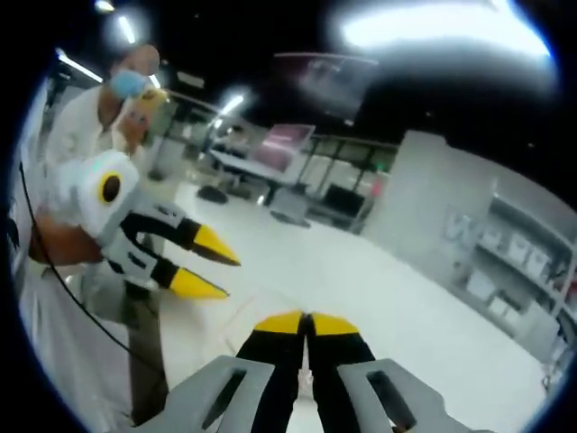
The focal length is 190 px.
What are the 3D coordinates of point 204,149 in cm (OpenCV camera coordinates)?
(-242.0, -187.2, 413.1)

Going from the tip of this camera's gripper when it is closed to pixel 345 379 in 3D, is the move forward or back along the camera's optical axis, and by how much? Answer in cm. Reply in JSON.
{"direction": "back", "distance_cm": 8.1}

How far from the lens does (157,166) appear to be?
2.701 meters

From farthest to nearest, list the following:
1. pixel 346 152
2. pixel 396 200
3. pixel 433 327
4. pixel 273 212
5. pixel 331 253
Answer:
1. pixel 346 152
2. pixel 396 200
3. pixel 273 212
4. pixel 331 253
5. pixel 433 327

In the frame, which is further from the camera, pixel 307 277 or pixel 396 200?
pixel 396 200

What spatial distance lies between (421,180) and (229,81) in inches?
171.81

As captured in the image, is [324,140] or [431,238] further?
[324,140]

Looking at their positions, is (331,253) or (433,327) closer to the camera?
(433,327)

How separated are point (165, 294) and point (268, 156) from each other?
77.8 centimetres

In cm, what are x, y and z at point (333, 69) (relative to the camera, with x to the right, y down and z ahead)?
(14.1, -66.6, 61.8)

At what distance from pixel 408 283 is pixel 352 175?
150.35 inches

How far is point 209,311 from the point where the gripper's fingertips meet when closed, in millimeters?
115

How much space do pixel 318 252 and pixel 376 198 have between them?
2745 mm

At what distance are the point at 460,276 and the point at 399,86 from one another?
2838 millimetres

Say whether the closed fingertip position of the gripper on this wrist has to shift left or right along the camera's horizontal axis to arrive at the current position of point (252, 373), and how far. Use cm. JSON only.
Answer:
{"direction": "left", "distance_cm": 2.7}

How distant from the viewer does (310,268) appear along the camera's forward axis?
396 millimetres

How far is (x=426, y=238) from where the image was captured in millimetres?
2375

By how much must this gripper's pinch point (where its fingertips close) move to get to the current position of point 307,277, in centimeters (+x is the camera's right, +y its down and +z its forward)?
(0.3, 4.5, 22.2)

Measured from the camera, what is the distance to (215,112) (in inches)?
155.34

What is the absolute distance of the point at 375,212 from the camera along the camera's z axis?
115.26 inches

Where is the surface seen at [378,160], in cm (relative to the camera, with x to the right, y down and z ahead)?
(169.7, -138.6, 378.2)

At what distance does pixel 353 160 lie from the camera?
4.152 metres

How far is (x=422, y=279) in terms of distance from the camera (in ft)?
2.784

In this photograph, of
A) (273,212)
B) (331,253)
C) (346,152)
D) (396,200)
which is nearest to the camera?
(331,253)

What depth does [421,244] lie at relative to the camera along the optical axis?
2.410 meters

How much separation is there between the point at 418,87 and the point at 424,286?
2.633 m

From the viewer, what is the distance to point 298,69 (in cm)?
68.4
